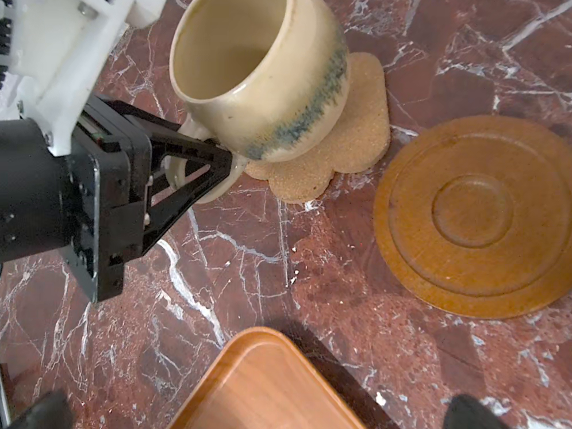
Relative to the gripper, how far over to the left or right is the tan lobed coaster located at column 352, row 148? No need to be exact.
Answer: Estimate: 7 cm right.
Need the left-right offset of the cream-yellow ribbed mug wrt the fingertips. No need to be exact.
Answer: 2 cm right to line up with the cream-yellow ribbed mug.
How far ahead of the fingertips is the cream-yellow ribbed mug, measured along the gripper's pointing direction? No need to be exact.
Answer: 14 cm from the fingertips.
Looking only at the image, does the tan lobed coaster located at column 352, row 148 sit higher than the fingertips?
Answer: Yes.
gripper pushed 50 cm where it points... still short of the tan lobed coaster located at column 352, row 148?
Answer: No.
